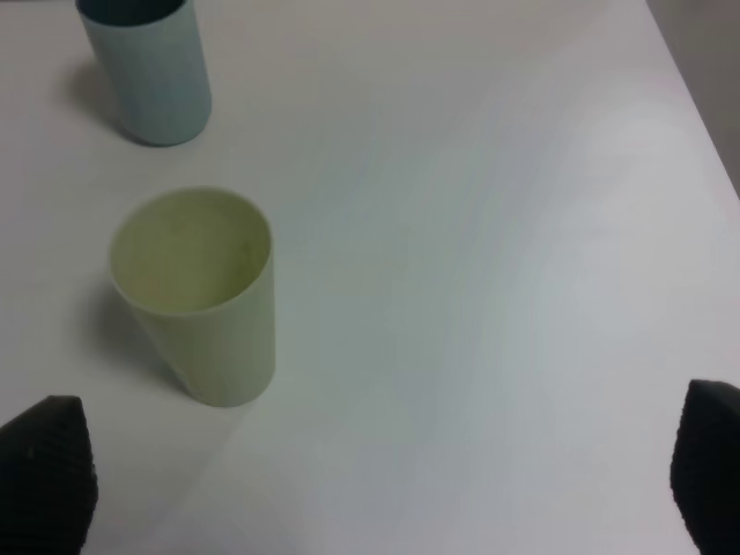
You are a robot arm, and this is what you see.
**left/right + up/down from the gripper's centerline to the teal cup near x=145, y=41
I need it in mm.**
129 millimetres to the left, then 40 millimetres up

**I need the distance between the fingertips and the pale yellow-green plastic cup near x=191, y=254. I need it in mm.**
Approx. 269 millimetres

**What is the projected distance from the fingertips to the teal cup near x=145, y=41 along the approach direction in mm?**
Approx. 356 millimetres

